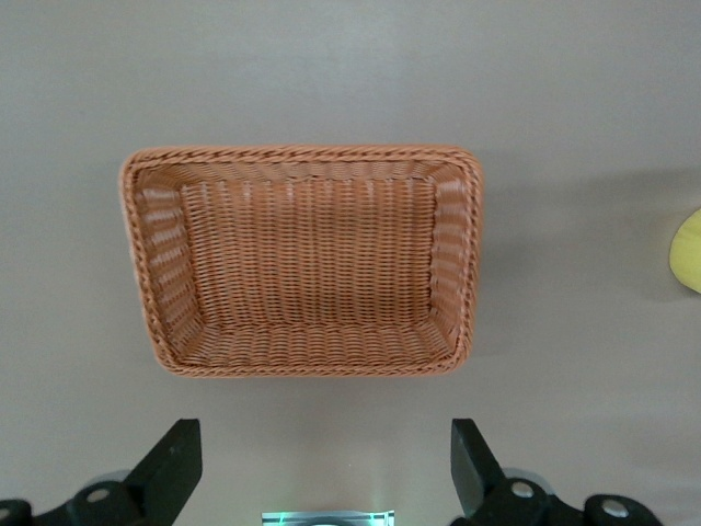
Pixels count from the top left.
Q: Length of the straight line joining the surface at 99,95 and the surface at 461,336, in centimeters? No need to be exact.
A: 44 centimeters
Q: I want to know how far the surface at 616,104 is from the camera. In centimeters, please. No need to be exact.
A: 43 centimeters
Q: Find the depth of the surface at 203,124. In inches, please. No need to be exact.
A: 17 inches
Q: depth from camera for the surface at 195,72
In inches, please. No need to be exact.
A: 16 inches
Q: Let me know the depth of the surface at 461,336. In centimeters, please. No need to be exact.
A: 45 centimeters
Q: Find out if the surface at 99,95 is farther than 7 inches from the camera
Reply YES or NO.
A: YES
